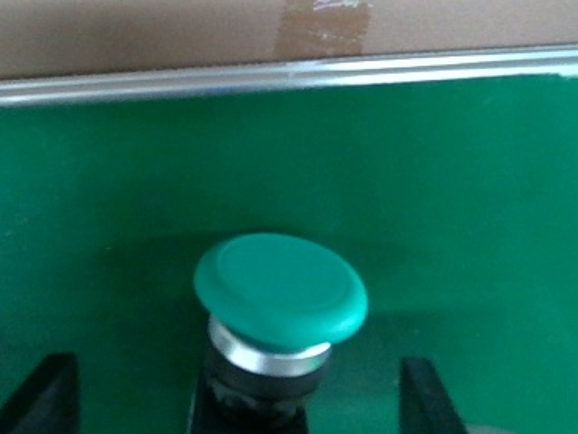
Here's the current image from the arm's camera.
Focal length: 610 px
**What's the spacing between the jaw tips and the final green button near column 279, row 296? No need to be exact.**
43 millimeters

